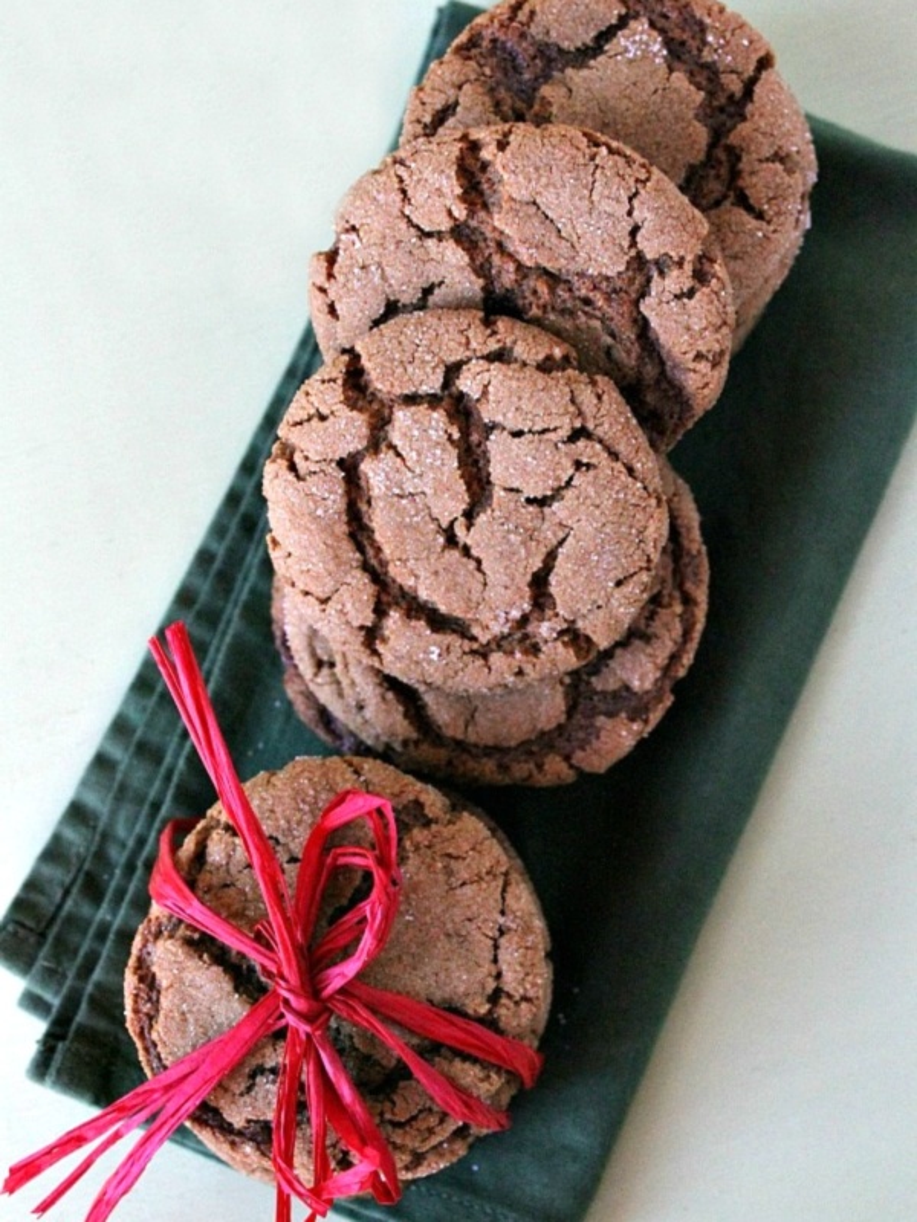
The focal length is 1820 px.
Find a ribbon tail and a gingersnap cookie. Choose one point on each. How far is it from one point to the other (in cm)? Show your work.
Ribbon tail: at (451, 1030), depth: about 33.5 cm
Gingersnap cookie: at (419, 960), depth: about 34.2 cm
Offset across the image: about 1.3 cm
Depth offset = 34.2 - 33.5 = 0.7 cm
Straight-line distance = sqrt(offset across the image^2 + depth offset^2) = sqrt(1.3^2 + 0.7^2) = 1.5 cm
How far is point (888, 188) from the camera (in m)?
0.399
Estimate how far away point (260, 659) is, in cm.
39.8
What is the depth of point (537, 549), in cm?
33.4
